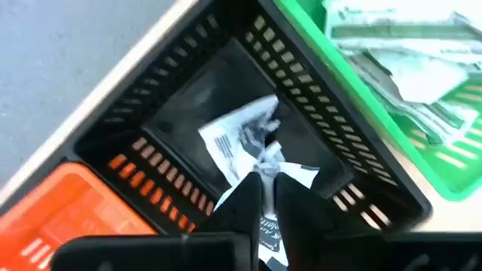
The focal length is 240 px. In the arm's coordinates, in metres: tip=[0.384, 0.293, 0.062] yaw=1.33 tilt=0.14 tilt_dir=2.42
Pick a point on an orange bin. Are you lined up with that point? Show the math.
Orange bin: at (72, 208)
Going straight down, the gripper lands at: (257, 157)
Offset right in the image ≈ -0.128 m
Offset up in the image ≈ -0.044 m
Image right, in the arm's axes = (cos(yaw), sin(yaw)) = (cos(1.33), sin(1.33)) = (0.238, 0.971)
Image up, in the arm's axes = (-sin(yaw), cos(yaw)) = (-0.971, 0.238)
Move = offset right × image right + offset up × image up = -0.128 × (0.238, 0.971) + (-0.044) × (-0.971, 0.238) = (0.012, -0.135) m
New position = tip + move = (0.384, 0.293) + (0.012, -0.135) = (0.396, 0.158) m
Length of the move = √(0.012² + (-0.135)²) = 0.136 m
Lined up (within 0.02 m)? 0.136 ≥ 0.02, so no
